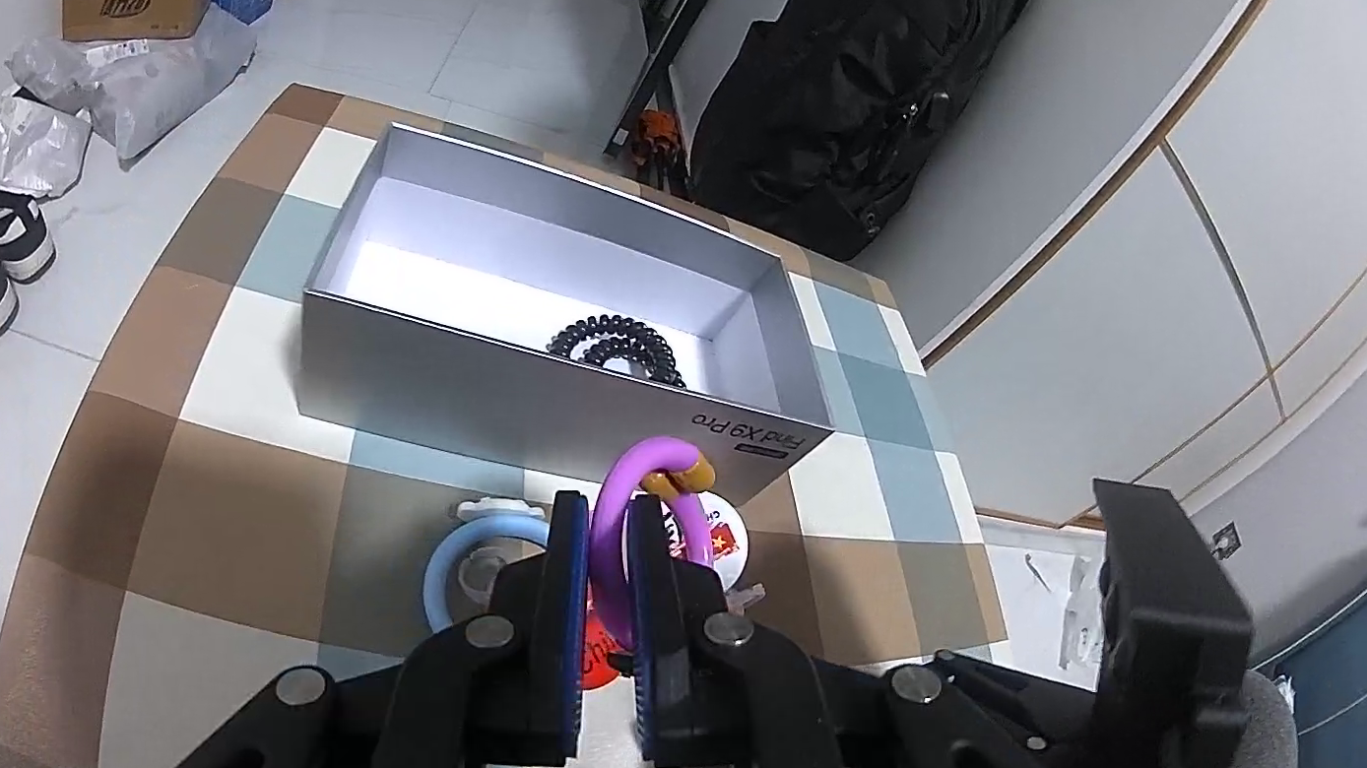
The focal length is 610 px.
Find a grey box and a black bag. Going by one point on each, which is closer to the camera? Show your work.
Grey box: at (458, 256), depth ≈ 25.9 cm
Black bag: at (836, 100), depth ≈ 47.7 cm
Comparison: 25.9 < 47.7
Answer: grey box
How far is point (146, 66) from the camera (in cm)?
65.0
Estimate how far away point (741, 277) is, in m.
0.273
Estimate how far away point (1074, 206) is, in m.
0.367
